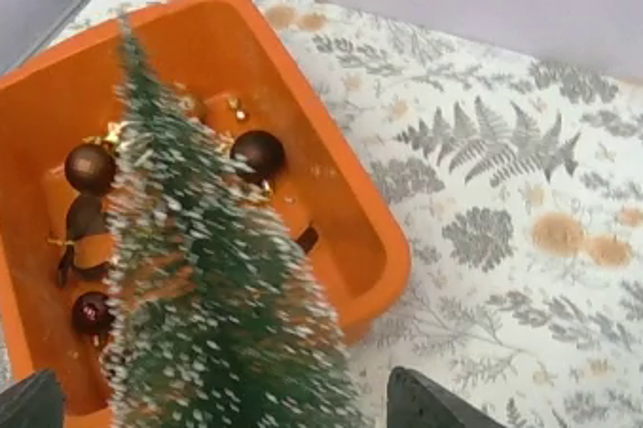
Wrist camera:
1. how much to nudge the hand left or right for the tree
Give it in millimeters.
right: 6 mm
